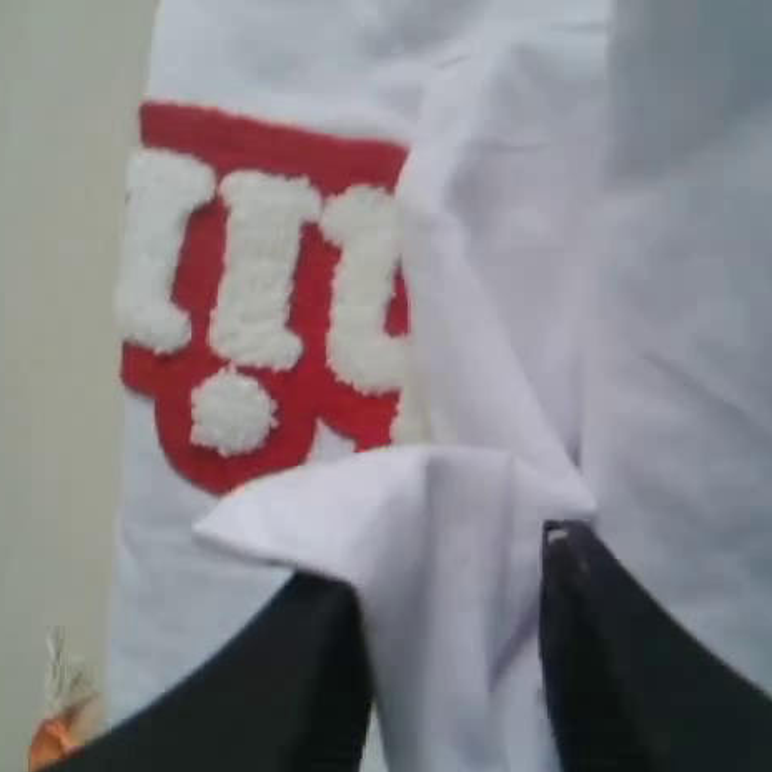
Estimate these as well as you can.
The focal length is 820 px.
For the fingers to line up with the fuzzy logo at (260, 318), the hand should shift 5 centimeters left.
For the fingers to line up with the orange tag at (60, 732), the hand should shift 12 centimeters left.
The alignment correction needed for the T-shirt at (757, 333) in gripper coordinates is 4 centimeters right and 3 centimeters up.
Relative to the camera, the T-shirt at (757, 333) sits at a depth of 13 centimeters.
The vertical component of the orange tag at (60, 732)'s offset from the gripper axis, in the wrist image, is 12 centimeters down.
